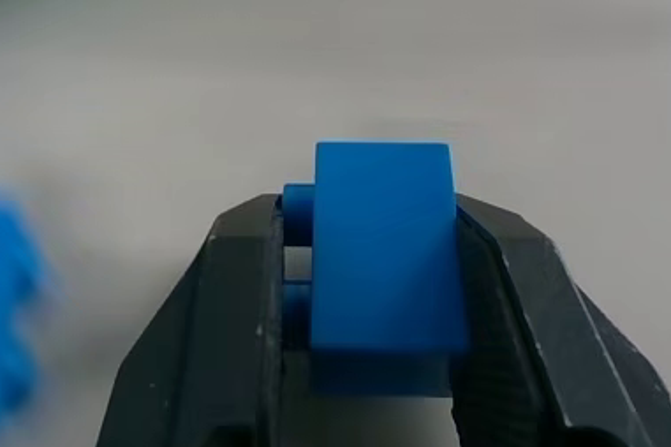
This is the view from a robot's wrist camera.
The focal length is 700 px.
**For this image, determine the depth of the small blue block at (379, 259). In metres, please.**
Estimated at 0.08 metres.

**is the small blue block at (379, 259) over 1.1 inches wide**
No

